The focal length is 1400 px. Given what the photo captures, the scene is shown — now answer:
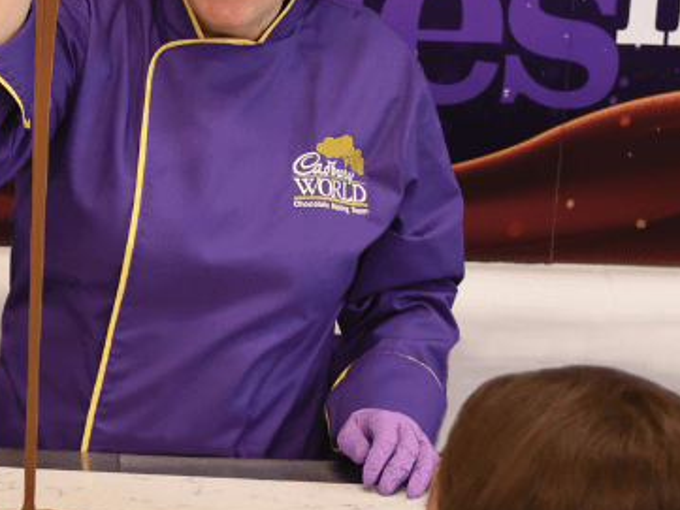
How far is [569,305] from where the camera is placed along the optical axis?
3265 millimetres

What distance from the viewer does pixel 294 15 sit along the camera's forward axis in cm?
204

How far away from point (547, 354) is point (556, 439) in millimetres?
2384

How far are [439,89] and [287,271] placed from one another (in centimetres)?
131

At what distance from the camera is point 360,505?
1.60 meters

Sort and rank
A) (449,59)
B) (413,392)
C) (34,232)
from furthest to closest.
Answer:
(449,59) → (413,392) → (34,232)

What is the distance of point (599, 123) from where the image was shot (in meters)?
3.21

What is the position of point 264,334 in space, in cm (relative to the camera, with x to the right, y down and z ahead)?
(-10, 11, 192)

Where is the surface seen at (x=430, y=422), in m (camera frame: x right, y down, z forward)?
(0.12, 0.22, 1.83)

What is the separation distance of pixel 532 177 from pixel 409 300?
131cm

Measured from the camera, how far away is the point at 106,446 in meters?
1.91

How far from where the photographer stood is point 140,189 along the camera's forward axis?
6.20ft

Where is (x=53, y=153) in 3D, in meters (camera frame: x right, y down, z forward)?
(-0.40, -0.14, 1.91)

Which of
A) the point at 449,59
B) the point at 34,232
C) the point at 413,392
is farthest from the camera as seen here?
the point at 449,59

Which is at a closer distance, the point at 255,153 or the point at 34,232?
the point at 34,232

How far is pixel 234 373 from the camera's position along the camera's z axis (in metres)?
1.90

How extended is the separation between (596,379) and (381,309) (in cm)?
106

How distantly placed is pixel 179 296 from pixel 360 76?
0.42 meters

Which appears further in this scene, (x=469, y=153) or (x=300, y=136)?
(x=469, y=153)

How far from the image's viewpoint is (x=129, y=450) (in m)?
1.92

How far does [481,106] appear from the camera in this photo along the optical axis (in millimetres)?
3147

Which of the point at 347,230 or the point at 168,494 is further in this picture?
the point at 347,230

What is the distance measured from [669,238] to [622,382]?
2478mm
